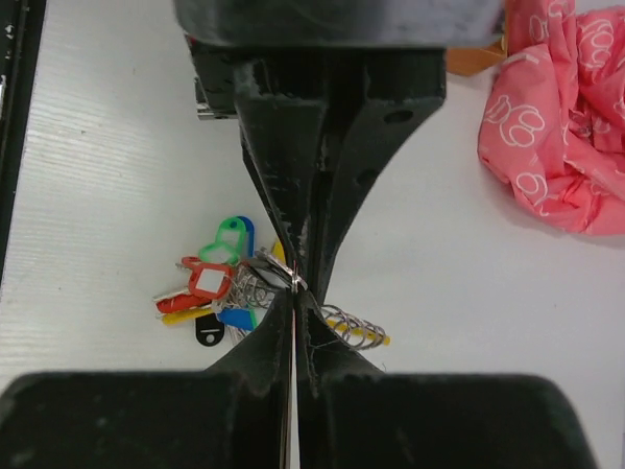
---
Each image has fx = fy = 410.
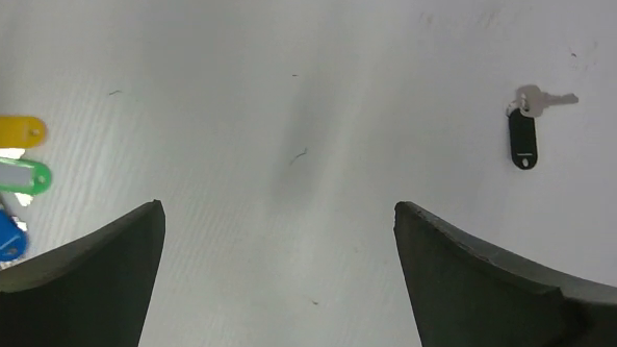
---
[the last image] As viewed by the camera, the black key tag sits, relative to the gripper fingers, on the right.
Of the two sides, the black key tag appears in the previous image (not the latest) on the left.
